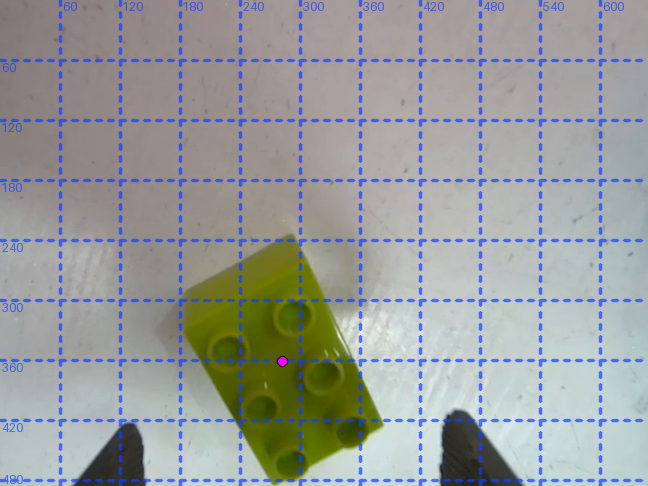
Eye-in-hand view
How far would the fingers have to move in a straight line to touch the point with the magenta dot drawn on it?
Roughly 0.7 in.
